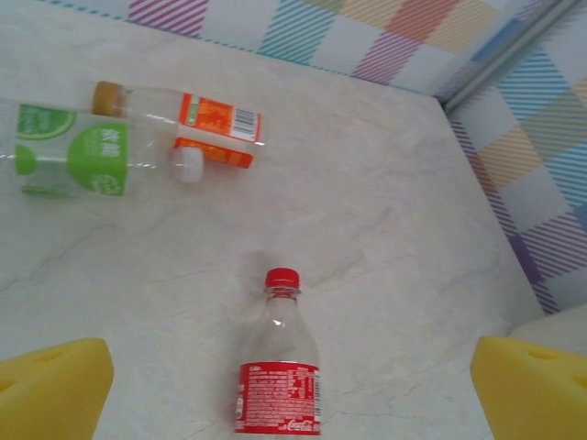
If the image were spun a whole turn in its own plane, would the green-label bottle near 83,158 lie to the left or right of the orange-label bottle near 197,117?
(A) right
(B) left
Answer:
B
If the orange-label bottle near 197,117 were slid straight toward the green-label bottle near 83,158, would it move left or right across the image?
(A) right
(B) left
Answer:
B
